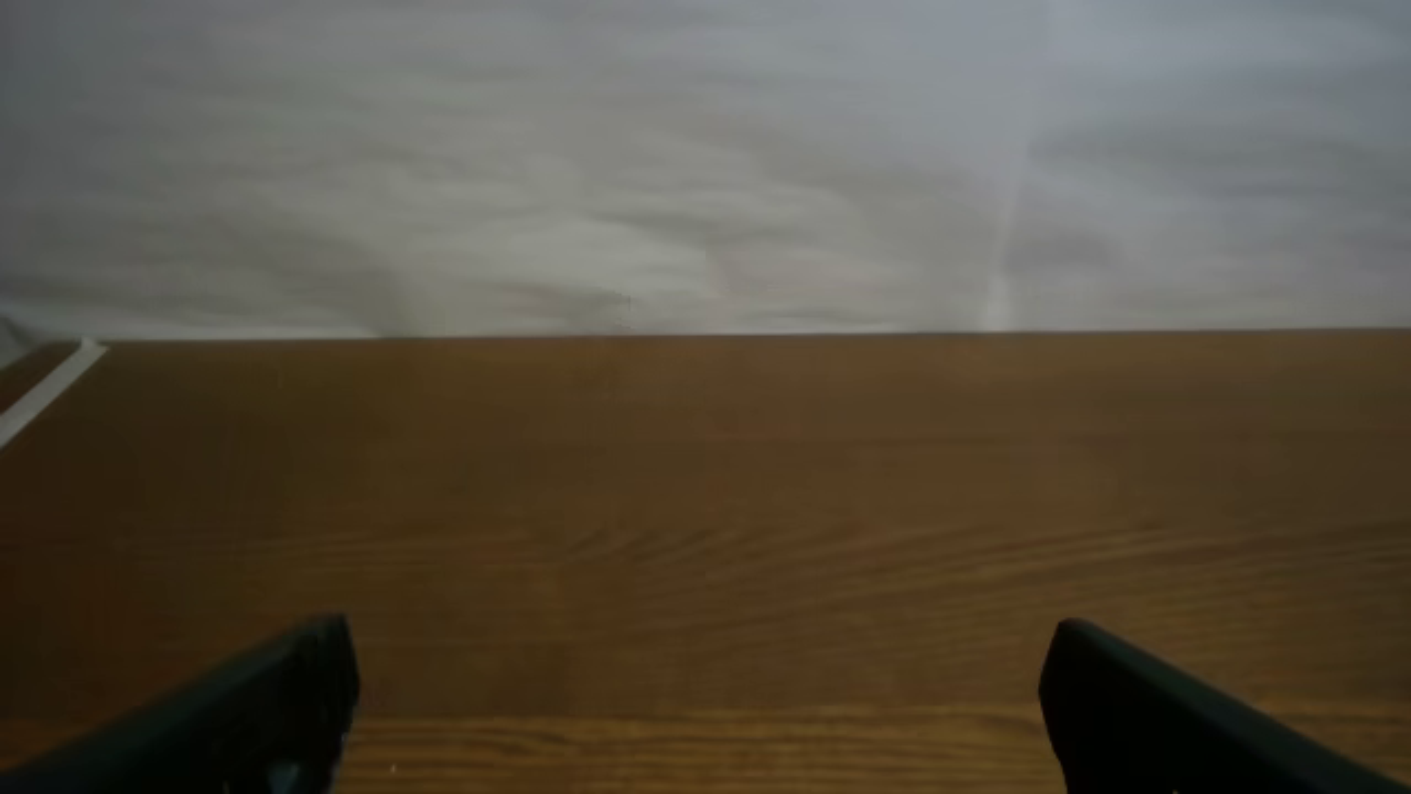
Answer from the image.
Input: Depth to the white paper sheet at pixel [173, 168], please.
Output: 0.586 metres.
